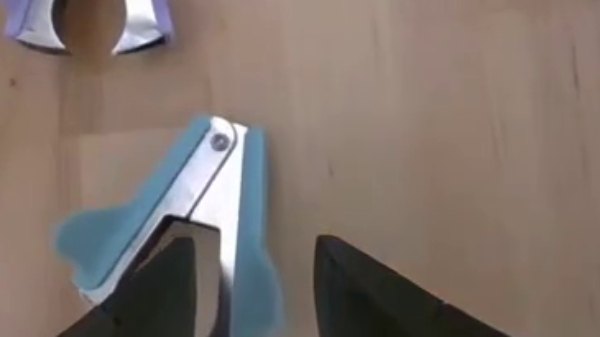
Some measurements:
How far apart are the blue staple remover @ x=183, y=221 and point x=388, y=168 in real space, point to point? Give it in m. Reply in plain English.
Answer: They're about 0.051 m apart.
What's the depth to point x=78, y=176? Give it in m. Reply in plain English.
Answer: Estimated at 0.144 m.
how far away is the blue staple remover @ x=183, y=221 from the camera in this shot
Give it in m. Reply in plain English.
Answer: Approximately 0.125 m.
What's the camera depth reading for point x=373, y=101? Give it in m. Reply in plain English.
Answer: I'd say 0.134 m.
Please give distance of point x=276, y=176 from point x=28, y=0. Give it in m. Reply in plain English.
Answer: Approximately 0.077 m.
is point x=28, y=0 further away than 0.079 m from cam
Answer: yep
Give the 3D distance separating point x=78, y=176 and point x=365, y=112. Give it in m. Reply in plain English.
Answer: I get 0.080 m.
